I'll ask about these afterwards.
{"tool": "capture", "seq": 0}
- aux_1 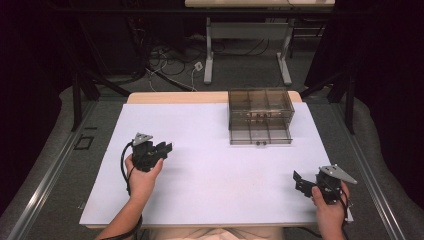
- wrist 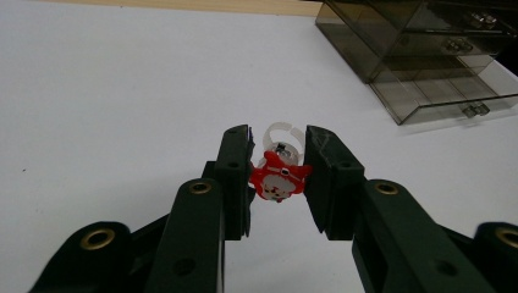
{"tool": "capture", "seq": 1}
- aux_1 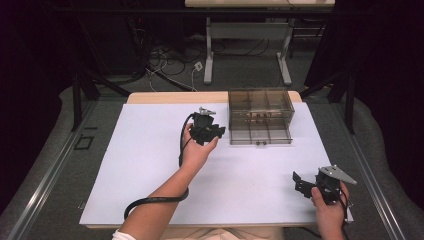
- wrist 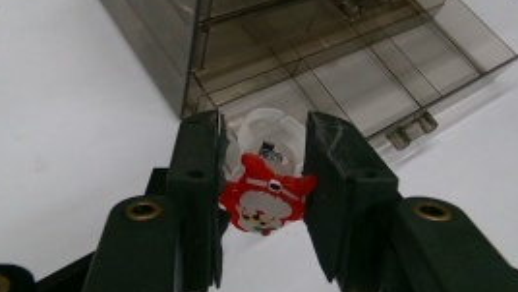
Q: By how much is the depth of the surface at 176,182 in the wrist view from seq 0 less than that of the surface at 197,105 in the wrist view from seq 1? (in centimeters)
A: 3.6 cm.
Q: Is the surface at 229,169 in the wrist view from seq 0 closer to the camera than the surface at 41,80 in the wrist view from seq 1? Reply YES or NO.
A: YES.
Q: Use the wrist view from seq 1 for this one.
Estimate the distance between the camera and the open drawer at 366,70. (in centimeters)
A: Around 29.1 cm.
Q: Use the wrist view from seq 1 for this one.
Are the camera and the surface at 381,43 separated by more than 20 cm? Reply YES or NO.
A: YES.
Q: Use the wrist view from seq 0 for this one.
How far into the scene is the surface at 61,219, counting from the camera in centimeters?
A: Around 15.6 cm.
